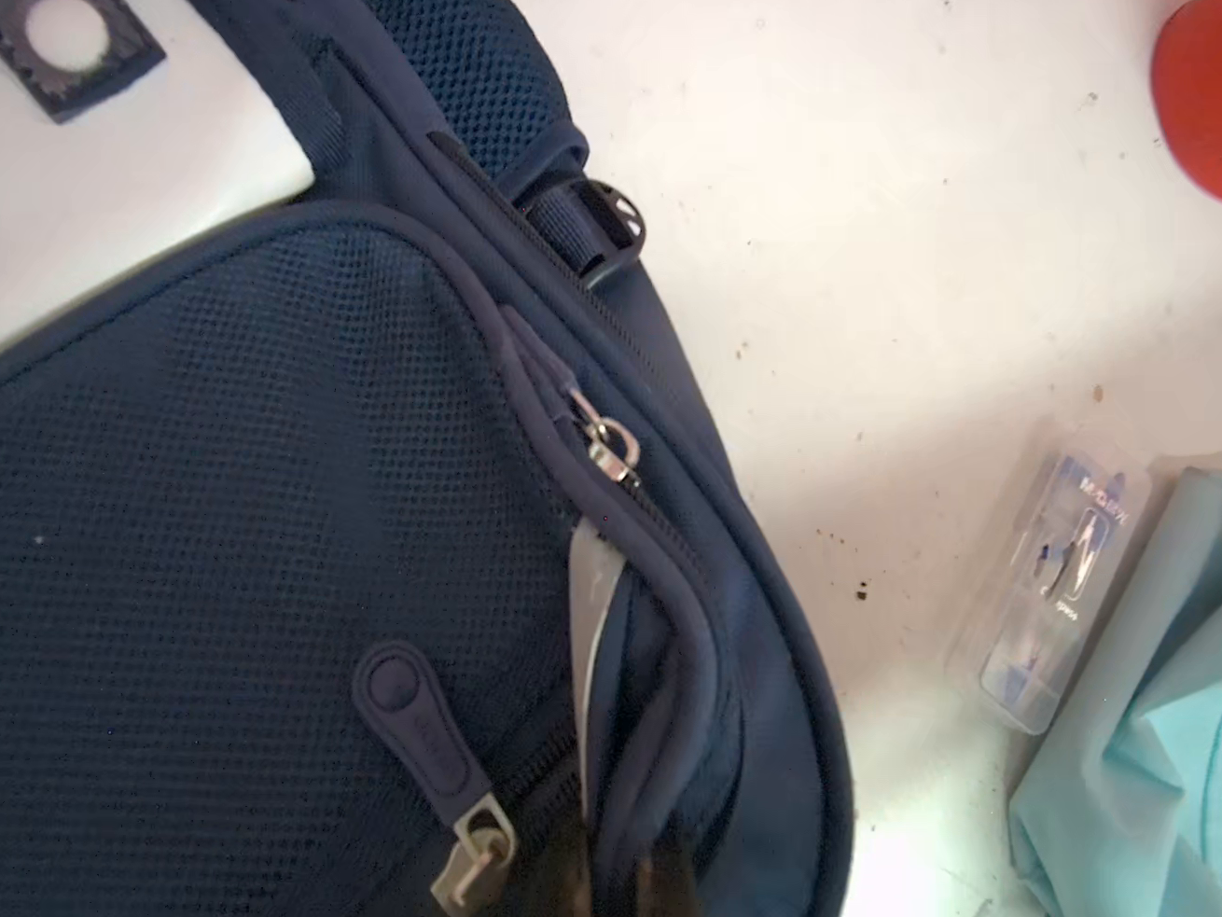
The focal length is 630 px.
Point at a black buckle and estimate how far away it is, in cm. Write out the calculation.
Pixel: (587, 220)
Endpoints: (556, 184), (627, 265)
Size in the image = √((627 - 556)² + (265 - 184)²) = 108 px
Physical size ≈ 2.7 cm
Distance from the camera = focal length × physical size / size in the image = 630 × 2.7 / 108 = 15.8 cm
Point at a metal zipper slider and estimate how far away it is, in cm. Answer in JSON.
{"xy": [400, 699], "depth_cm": 11.8}
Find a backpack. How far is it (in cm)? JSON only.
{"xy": [170, 547], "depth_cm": 11.3}
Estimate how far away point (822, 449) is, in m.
0.263
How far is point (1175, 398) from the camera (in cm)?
30.7
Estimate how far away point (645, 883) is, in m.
0.077
